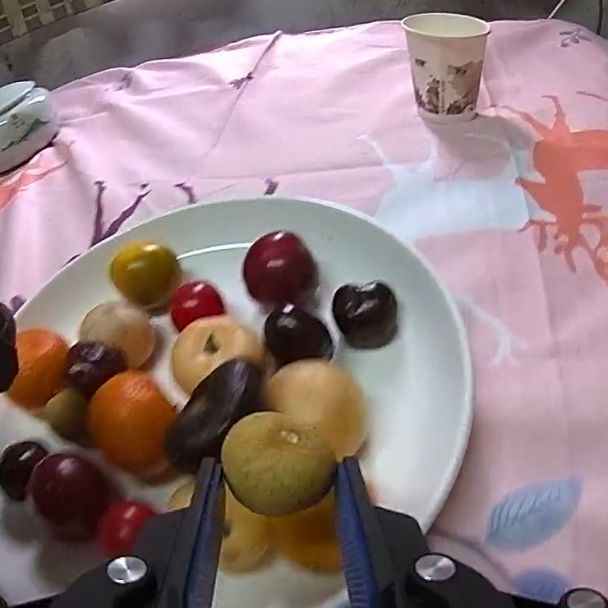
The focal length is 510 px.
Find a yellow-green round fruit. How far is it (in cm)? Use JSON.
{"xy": [279, 473], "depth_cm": 11.2}
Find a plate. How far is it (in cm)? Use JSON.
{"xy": [421, 336], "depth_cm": 22.3}
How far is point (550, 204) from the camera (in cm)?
27.6
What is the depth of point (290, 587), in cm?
17.3
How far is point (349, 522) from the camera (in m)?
0.100
